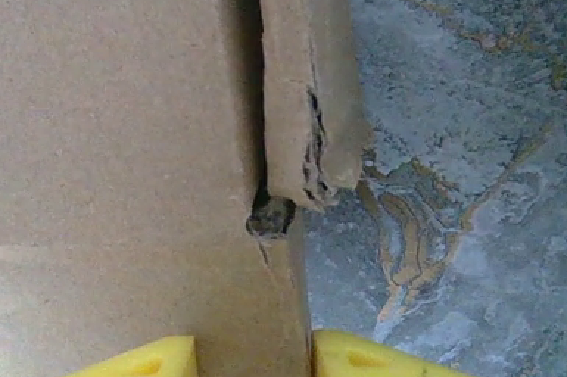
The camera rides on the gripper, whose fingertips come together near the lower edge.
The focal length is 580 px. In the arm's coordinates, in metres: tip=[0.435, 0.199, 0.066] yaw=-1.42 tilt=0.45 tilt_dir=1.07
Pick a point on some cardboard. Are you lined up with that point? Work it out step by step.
Cardboard: at (36, 124)
Spot straight below the gripper: (255, 361)
Gap right in the picture: about -0.034 m
Gap up in the picture: about 0.040 m
Picture right, in the arm's axes = (cos(yaw), sin(yaw)) = (cos(-1.42), sin(-1.42)) = (0.150, -0.989)
Picture up, in the arm's axes = (-sin(yaw), cos(yaw)) = (0.989, 0.150)
Move = gap right * picture right + gap up * picture up = -0.034 * (0.150, -0.989) + 0.040 * (0.989, 0.150) = (0.034, 0.040) m
Goal = tip + move = (0.435, 0.199) + (0.034, 0.040) = (0.469, 0.239) m
Distance to move = sqrt(0.034^2 + 0.040^2) = 0.052 m
Lined up (within 0.02 m)? 0.052 >= 0.02, so no
